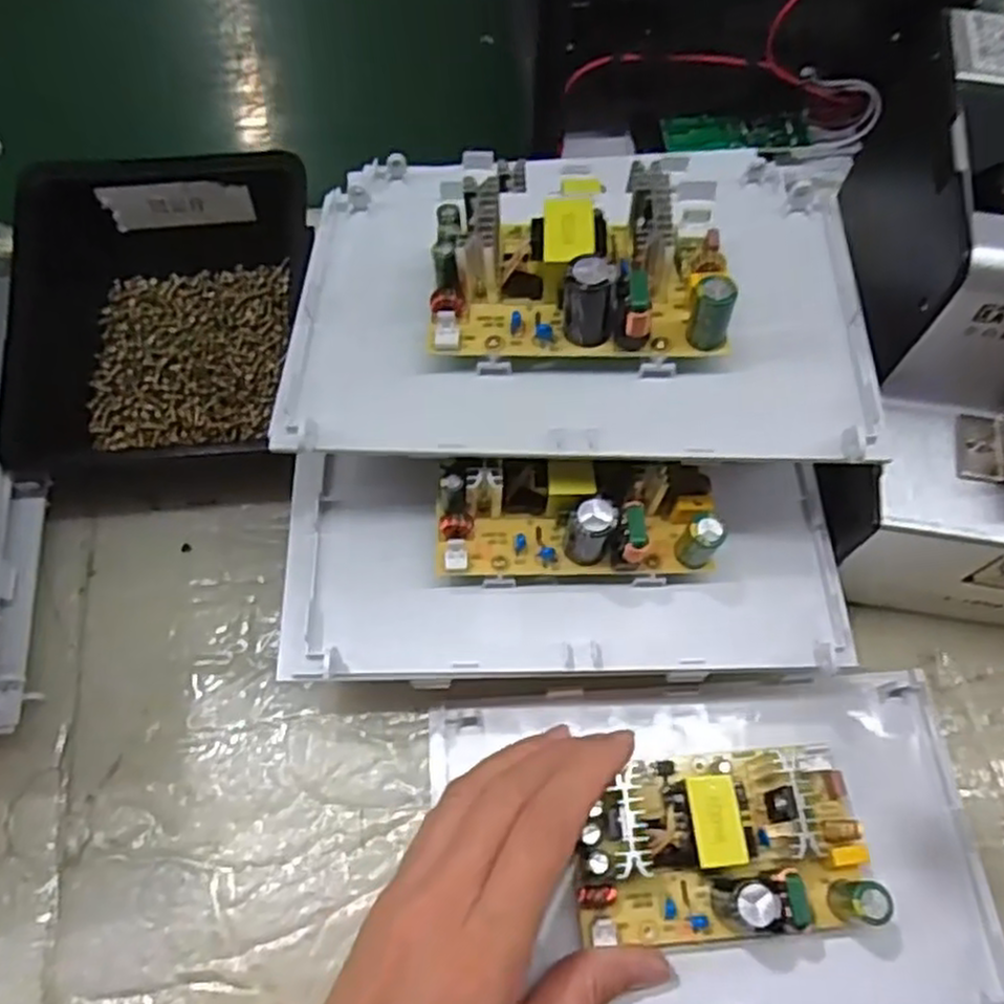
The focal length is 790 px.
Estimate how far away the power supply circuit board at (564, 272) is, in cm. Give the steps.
Edge pixels: (428, 299), (737, 297)
Physical span ≈ 10.2 cm
Apparent span = √((737 - 428)² + (299 - 297)²) = 309 px
Distance = focal length · physical span / apparent span = 790 · 10.2 / 309 = 26.1 cm
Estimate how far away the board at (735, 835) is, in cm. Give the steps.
Edge pixels: (577, 863), (863, 833)
Physical span ≈ 9.9 cm
Apparent span = √((863 - 577)² + (863 - 833)²) = 288 px
Distance = focal length · physical span / apparent span = 790 · 9.9 / 288 = 27.2 cm
